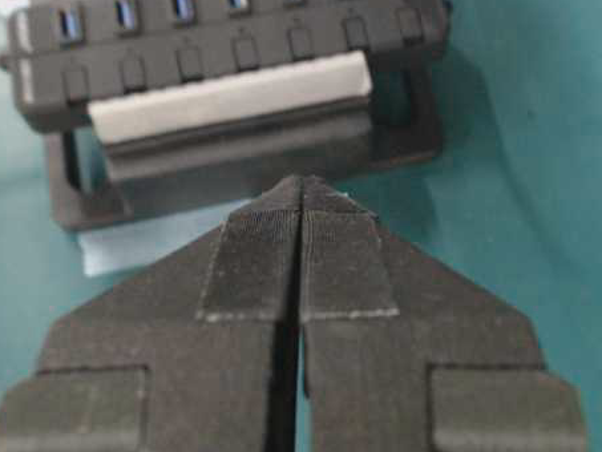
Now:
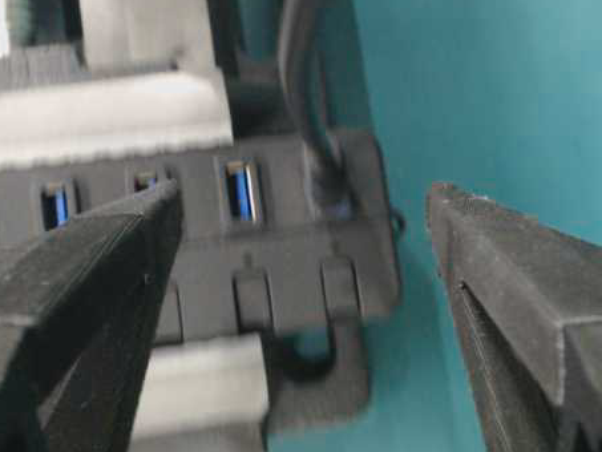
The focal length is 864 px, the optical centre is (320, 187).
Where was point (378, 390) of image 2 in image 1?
[450, 143]
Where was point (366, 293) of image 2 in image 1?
[427, 24]
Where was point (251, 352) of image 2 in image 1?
[358, 60]
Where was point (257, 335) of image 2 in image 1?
[360, 51]
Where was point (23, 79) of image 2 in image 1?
out of view
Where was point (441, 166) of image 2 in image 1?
[479, 2]
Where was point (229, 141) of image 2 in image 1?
out of view
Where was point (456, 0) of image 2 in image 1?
out of view
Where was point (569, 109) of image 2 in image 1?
out of view
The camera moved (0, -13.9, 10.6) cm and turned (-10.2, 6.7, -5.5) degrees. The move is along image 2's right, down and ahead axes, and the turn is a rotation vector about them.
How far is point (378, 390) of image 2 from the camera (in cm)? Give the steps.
Match in image 1: (450, 143)
Lens distortion: small
Corrected for the turn = (450, 143) rotated by (10.2, -6.7, 5.5) degrees = (361, -5)
Shift in y = -5 - 390 = -395 px
Pixels from centre = -5 - 187 = -192 px
Depth = (focal length * move down - pixels from centre * move ahead) / shift = (864 * (-13.9) - (-192) * 10.6) / (-395) = (-12009.6 - (-2035.2)) / (-395) = -9974.4 / (-395) = 25.3 cm
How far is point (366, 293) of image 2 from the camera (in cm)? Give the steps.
Match in image 1: (427, 24)
Lens distortion: small
Corrected for the turn = (427, 24) rotated by (10.2, -6.7, 5.5) degrees = (351, -133)
Shift in y = -133 - 293 = -426 px
Pixels from centre = -133 - 187 = -320 px
Depth = (focal length * move down - pixels from centre * move ahead) / shift = (864 * (-13.9) - (-320) * 10.6) / (-426) = (-12009.6 - (-3392)) / (-426) = -8617.6 / (-426) = 20.2 cm
